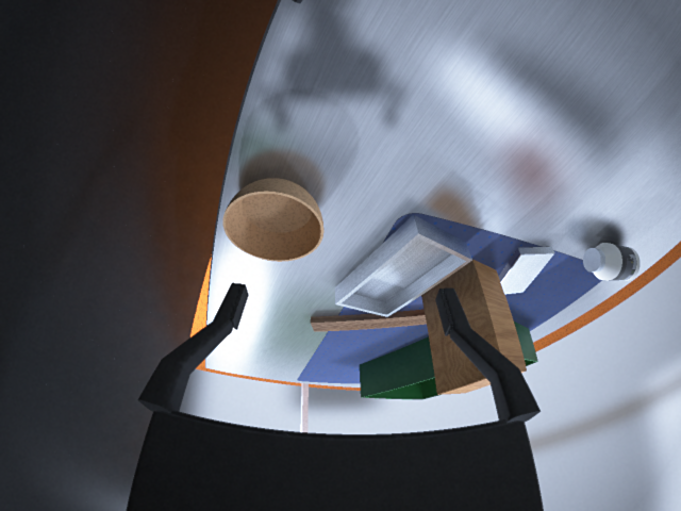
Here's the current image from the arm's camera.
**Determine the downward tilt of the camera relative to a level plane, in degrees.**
38

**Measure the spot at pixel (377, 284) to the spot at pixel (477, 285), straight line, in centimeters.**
11

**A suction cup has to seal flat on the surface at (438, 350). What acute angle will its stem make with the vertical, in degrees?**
90

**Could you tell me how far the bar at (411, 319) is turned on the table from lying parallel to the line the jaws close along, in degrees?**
5

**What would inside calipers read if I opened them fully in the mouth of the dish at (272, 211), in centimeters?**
7

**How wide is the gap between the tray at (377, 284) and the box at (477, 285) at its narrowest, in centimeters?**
3

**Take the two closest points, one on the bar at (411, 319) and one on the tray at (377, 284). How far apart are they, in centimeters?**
3

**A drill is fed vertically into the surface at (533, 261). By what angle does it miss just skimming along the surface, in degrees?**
90

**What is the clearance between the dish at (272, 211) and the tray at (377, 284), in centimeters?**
6

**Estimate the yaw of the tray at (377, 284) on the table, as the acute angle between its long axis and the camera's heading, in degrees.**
31

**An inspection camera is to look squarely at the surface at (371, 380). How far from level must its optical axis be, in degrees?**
0

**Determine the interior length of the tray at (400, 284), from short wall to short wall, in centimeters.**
12

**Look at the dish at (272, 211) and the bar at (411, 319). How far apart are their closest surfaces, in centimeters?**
16

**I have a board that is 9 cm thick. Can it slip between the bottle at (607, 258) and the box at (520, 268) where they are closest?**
no

